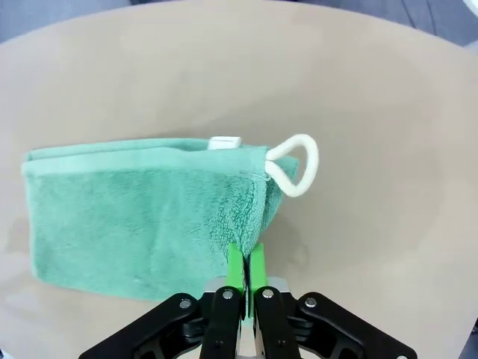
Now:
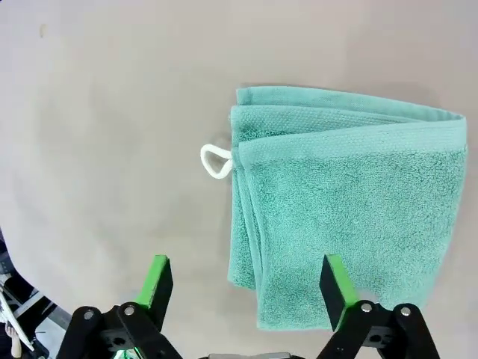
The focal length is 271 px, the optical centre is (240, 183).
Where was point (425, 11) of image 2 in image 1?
[115, 76]
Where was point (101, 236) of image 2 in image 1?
out of view
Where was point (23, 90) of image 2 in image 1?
out of view
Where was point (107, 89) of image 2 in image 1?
out of view
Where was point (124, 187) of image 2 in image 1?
out of view
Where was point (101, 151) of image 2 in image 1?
out of view
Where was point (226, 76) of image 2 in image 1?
[24, 147]
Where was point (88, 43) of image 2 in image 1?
out of view
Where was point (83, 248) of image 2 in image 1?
out of view
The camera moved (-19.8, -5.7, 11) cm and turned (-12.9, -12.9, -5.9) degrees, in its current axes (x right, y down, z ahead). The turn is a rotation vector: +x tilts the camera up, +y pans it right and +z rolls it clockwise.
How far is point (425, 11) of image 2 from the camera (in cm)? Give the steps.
Same point in image 1: (115, 76)
Lens distortion: too large to triangulate
Depth ≈ 13.4 cm
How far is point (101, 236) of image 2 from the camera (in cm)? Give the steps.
Same point in image 1: out of view, so can't triangulate
Depth ≈ 30.6 cm
